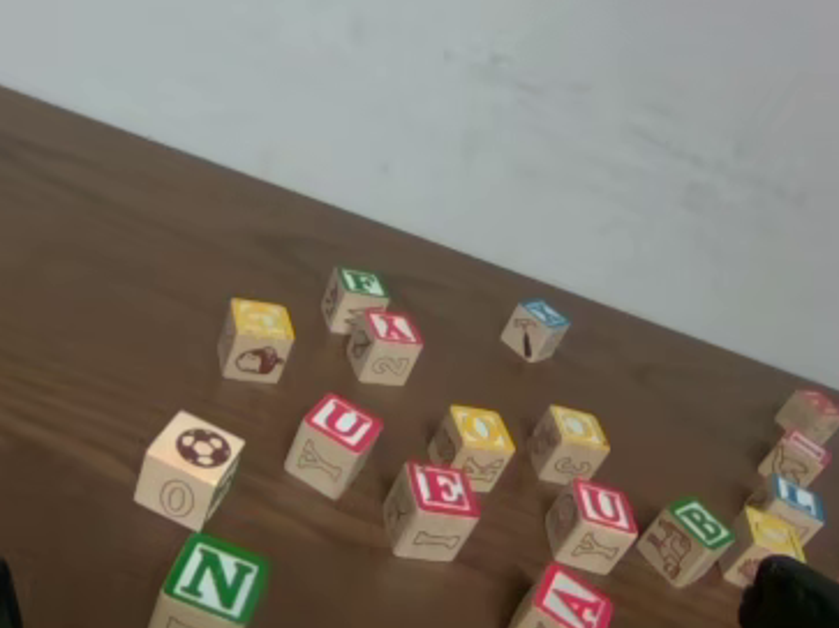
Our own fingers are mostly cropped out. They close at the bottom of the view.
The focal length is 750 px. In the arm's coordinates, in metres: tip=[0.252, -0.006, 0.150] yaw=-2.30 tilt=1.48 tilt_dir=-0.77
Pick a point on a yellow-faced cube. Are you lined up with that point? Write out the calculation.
Yellow-faced cube: at (474, 449)
Where the gripper would land if it went straight down: below the picture
Gap right in the picture ≈ 0.104 m
Gap up in the picture ≈ 0.219 m
Picture right, in the arm's axes = (cos(yaw), sin(yaw)) = (cos(-2.30), sin(-2.30)) = (-0.666, -0.746)
Picture up, in the arm's axes = (-sin(yaw), cos(yaw)) = (0.746, -0.666)
Move = gap right · picture right + gap up · picture up = 0.104 · (-0.666, -0.746) + 0.219 · (0.746, -0.666) = (0.094, -0.223) m
Goal = tip + move = (0.252, -0.006) + (0.094, -0.223) = (0.346, -0.229) m
Length of the move = √(0.094² + (-0.223)²) = 0.242 m
Lined up (within 0.02 m)? 0.242 ≥ 0.02, so no
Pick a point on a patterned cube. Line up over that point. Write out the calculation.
Patterned cube: at (588, 520)
Where the gripper would land if it went straight down: below the picture
Gap right in the picture ≈ 0.158 m
Gap up in the picture ≈ 0.188 m
Picture right, in the arm's axes = (cos(yaw), sin(yaw)) = (cos(-2.30), sin(-2.30)) = (-0.666, -0.746)
Picture up, in the arm's axes = (-sin(yaw), cos(yaw)) = (0.746, -0.666)
Move = gap right · picture right + gap up · picture up = 0.158 · (-0.666, -0.746) + 0.188 · (0.746, -0.666) = (0.035, -0.243) m
Goal = tip + move = (0.252, -0.006) + (0.035, -0.243) = (0.287, -0.249) m
Length of the move = √(0.035² + (-0.243)²) = 0.246 m
Already lined up (within 0.02 m)? 0.246 ≥ 0.02, so no
